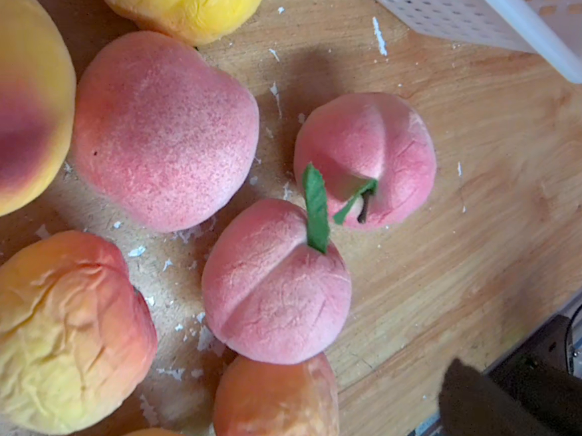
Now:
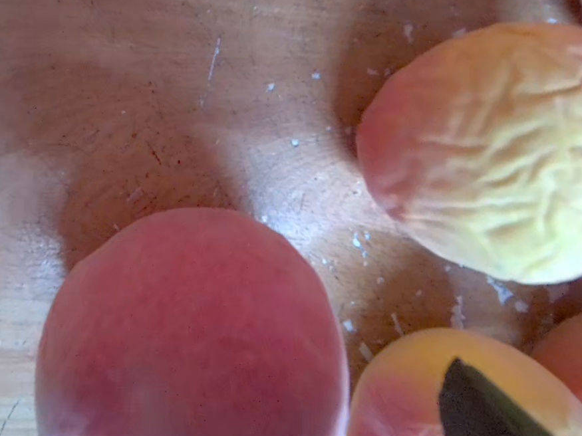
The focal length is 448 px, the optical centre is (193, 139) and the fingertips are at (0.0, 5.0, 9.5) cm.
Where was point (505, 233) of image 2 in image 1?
[34, 420]
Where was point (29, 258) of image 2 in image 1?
out of view
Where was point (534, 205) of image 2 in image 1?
[32, 402]
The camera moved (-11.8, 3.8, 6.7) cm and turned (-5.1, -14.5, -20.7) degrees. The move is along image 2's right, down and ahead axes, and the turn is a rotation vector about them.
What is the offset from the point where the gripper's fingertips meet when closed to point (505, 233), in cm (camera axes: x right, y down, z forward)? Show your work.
Match in image 1: (34, 420)
Lens distortion: small
Corrected for the turn = (34, 420) rotated by (5.1, 14.5, 20.7) degrees = (85, 304)
Disparity in x = 85 - 505 = -420 px
Pixels from centre = 85 - 193 = -108 px
Depth = (focal length × move right - pixels from centre × move ahead) / disparity = (448 × (-11.8) - (-108) × 6.7) / (-420) = (-5286.4 - (-723.6)) / (-420) = -4562.8 / (-420) = 10.9 cm
Right of the camera = (x - centre x) × depth / focal length = (505 - 193) × 10.9 / 448 = 7.6 cm
Down from the camera = (y - centre y) × depth / focal length = (233 - 139) × 10.9 / 448 = 2.3 cm
From the fingertips = (right, down, depth) - fingertips = (7.6, 2.3, 10.9) - (0.0, 5.0, 9.5) = (7.6, -2.7, 1.4) cm
Is that point where the fingertips would close? no
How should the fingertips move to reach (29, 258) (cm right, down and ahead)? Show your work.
Match in image 1: out of view, so can't triangulate
Estimated depth ≈ 14.6 cm
Right of the camera ≈ -5.3 cm
Down from the camera ≈ 3.7 cm
From the fingertips = (right, down, depth) - fingertips = (-5.3, 3.7, 14.6) - (0.0, 5.0, 9.5) = (-5.3, -1.3, 5.1) cm
Is that point where the fingertips would close? no
